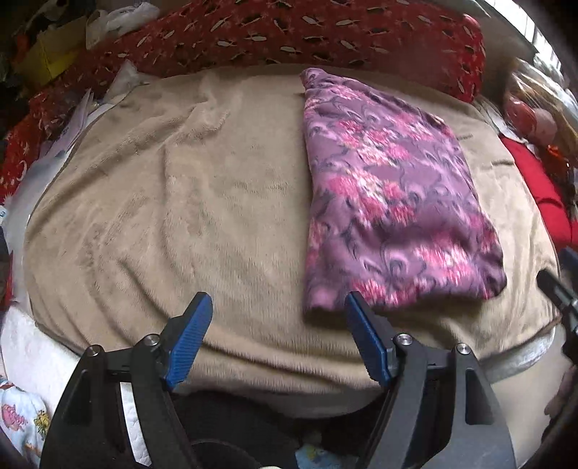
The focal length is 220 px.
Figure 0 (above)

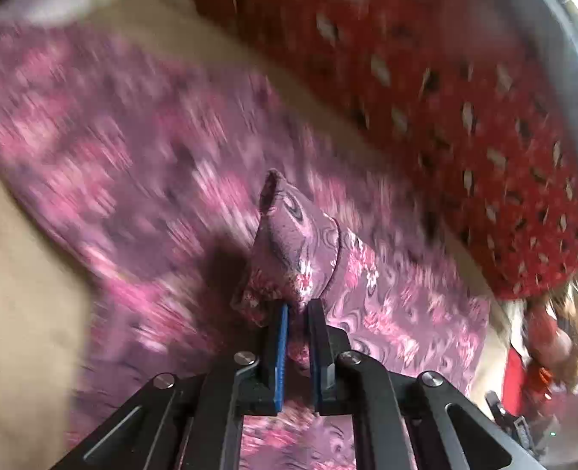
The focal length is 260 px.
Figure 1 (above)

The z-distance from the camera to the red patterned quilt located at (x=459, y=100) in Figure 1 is 262 mm.
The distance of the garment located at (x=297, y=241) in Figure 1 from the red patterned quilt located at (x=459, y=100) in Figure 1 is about 317 mm.
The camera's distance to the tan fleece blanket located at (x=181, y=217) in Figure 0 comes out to 187 mm.
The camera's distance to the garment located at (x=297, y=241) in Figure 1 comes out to 126 mm.
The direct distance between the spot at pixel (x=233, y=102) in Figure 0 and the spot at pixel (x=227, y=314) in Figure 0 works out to 294 mm.
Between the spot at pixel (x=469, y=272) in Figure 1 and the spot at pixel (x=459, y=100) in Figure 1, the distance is 267 mm.
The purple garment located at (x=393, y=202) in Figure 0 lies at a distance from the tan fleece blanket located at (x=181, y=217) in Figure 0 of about 179 mm.
